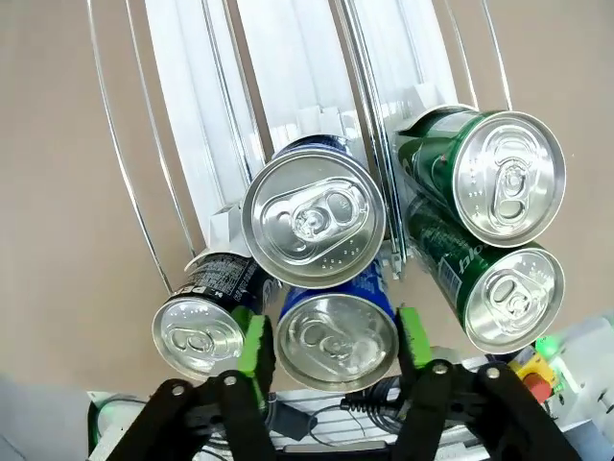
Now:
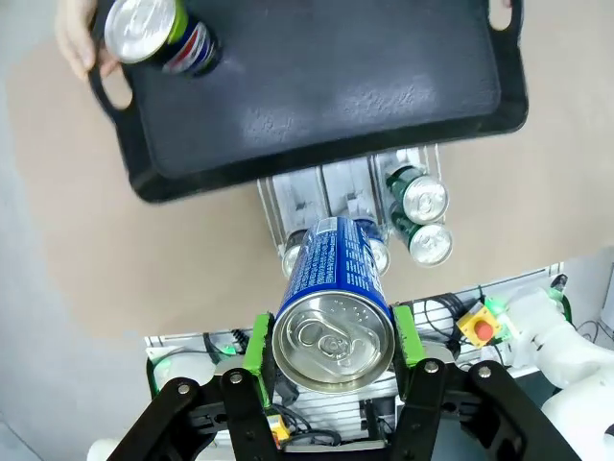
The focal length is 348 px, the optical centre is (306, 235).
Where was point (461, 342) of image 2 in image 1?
hidden
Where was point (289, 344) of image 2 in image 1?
moved
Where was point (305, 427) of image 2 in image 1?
out of view
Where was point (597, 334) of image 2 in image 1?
out of view
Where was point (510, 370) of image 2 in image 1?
[557, 424]
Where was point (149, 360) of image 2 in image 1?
[92, 403]
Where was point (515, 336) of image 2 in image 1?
[574, 390]
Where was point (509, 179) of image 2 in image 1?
[602, 158]
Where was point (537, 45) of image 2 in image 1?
out of view
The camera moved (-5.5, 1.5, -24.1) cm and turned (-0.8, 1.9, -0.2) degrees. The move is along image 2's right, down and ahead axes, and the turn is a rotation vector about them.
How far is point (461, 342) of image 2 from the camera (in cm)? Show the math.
Same point in image 1: hidden, so can't triangulate
Estimated depth ~ 73.0 cm
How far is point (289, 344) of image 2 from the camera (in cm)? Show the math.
Same point in image 1: it moved, so can't triangulate
Estimated depth ~ 13.0 cm
